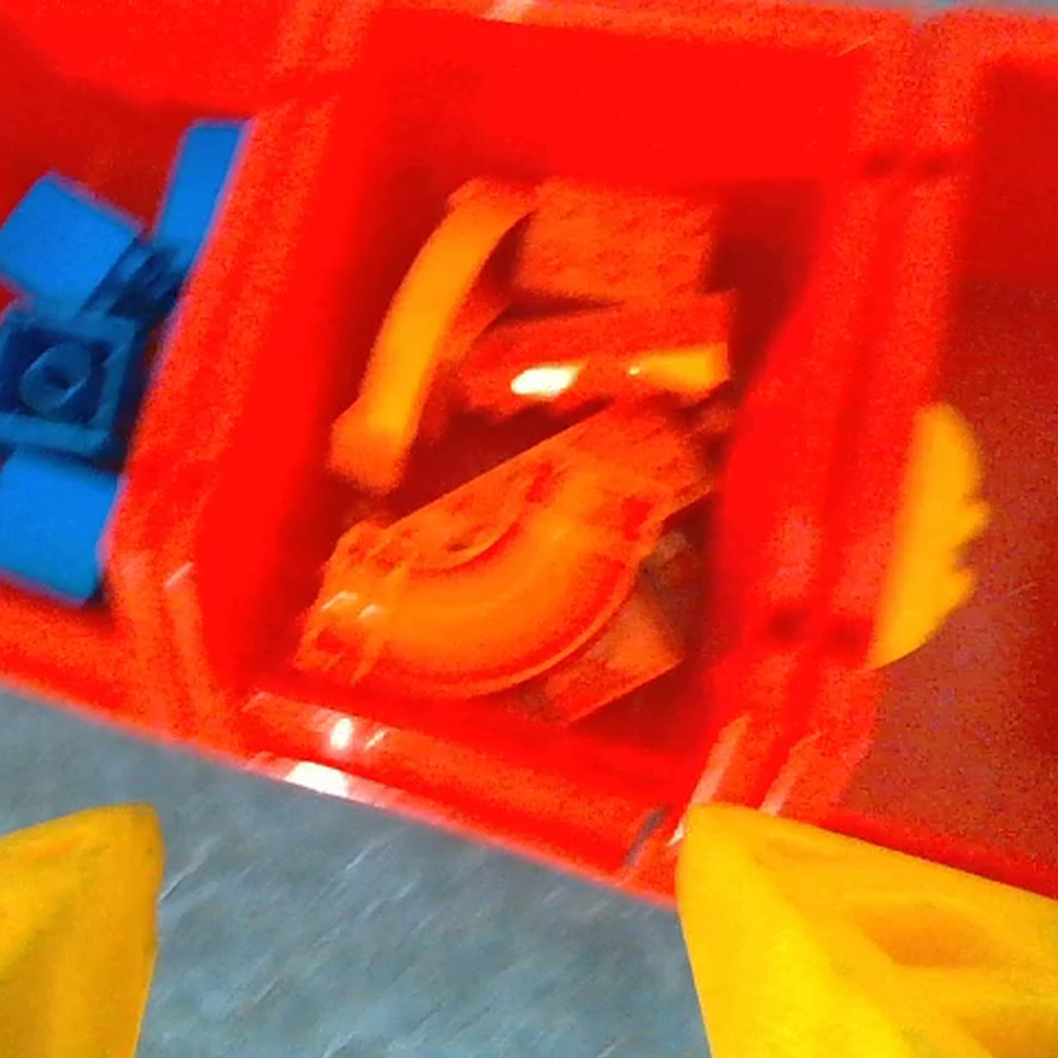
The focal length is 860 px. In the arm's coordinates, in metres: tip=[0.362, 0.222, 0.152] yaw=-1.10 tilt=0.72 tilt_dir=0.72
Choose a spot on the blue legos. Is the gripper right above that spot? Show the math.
Blue legos: pixel (38, 386)
Spot straight below the gripper: (516, 791)
Gap right in the picture ≈ -0.118 m
Gap up in the picture ≈ 0.098 m
Picture right, in the arm's axes = (cos(yaw), sin(yaw)) = (cos(-1.10), sin(-1.10)) = (0.454, -0.891)
Picture up, in the arm's axes = (-sin(yaw), cos(yaw)) = (0.891, 0.454)
Move = gap right · picture right + gap up · picture up = -0.118 · (0.454, -0.891) + 0.098 · (0.891, 0.454) = (0.034, 0.150) m
Target = tip + move = (0.362, 0.222) + (0.034, 0.150) = (0.396, 0.372) m
Distance to move = √(0.034² + 0.150²) = 0.154 m
Lined up (within 0.02 m)? 0.154 ≥ 0.02, so no
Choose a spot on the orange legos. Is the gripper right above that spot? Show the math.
Orange legos: pixel (477, 554)
Spot straight below the gripper: (516, 791)
Gap right in the picture ≈ -0.008 m
Gap up in the picture ≈ 0.051 m
Picture right, in the arm's axes = (cos(yaw), sin(yaw)) = (cos(-1.10), sin(-1.10)) = (0.454, -0.891)
Picture up, in the arm's axes = (-sin(yaw), cos(yaw)) = (0.891, 0.454)
Move = gap right · picture right + gap up · picture up = -0.008 · (0.454, -0.891) + 0.051 · (0.891, 0.454) = (0.042, 0.030) m
Target = tip + move = (0.362, 0.222) + (0.042, 0.030) = (0.404, 0.252) m
Distance to move = √(0.042² + 0.030²) = 0.052 m
Lined up (within 0.02 m)? 0.052 ≥ 0.02, so no
